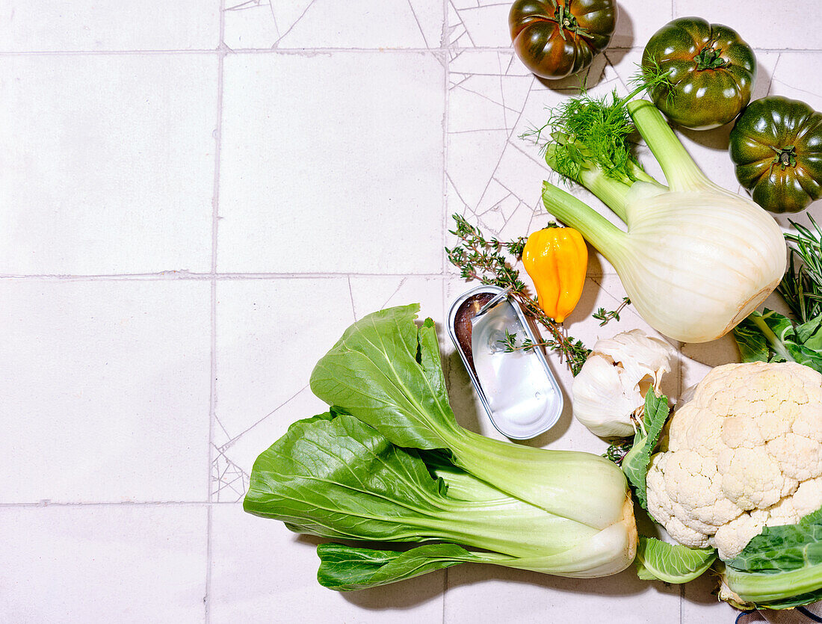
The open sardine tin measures 5 cm across.
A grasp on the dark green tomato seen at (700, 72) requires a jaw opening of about 7 cm.
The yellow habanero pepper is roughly 4 cm across.
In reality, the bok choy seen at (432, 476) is 16 cm wide.
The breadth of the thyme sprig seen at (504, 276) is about 4 cm.
